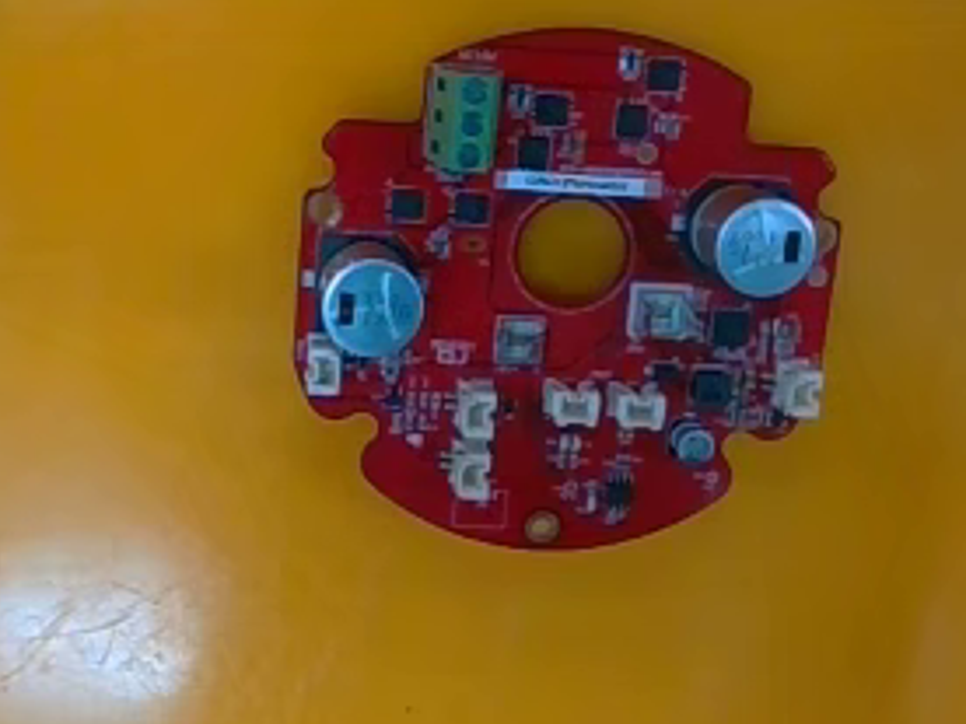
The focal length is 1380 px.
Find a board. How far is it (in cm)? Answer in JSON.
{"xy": [565, 288], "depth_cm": 23.4}
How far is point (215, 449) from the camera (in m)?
0.253
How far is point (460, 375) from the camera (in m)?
0.234
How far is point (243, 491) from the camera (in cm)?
25.7
